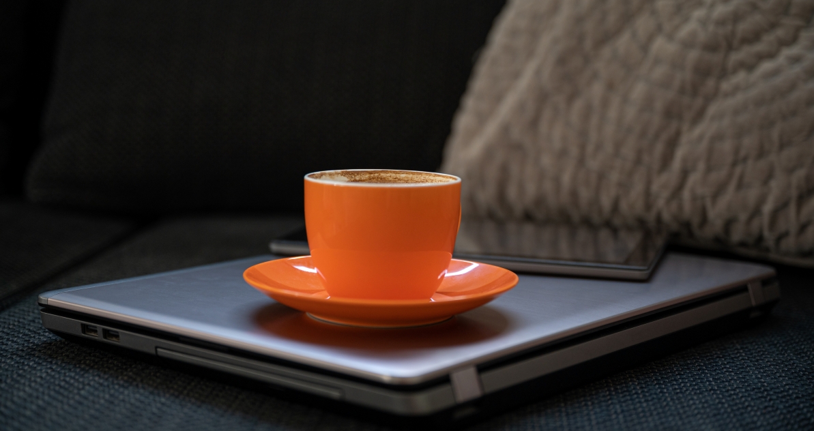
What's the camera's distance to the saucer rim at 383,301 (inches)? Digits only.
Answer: 17.9
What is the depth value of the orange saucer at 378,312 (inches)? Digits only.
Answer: 17.8
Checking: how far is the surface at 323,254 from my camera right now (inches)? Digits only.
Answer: 19.9
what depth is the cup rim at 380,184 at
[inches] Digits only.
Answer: 18.8
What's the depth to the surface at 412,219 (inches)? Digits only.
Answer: 19.1
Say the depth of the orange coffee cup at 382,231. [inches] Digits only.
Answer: 19.1
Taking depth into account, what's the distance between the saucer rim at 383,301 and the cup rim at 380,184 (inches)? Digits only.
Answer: 2.6
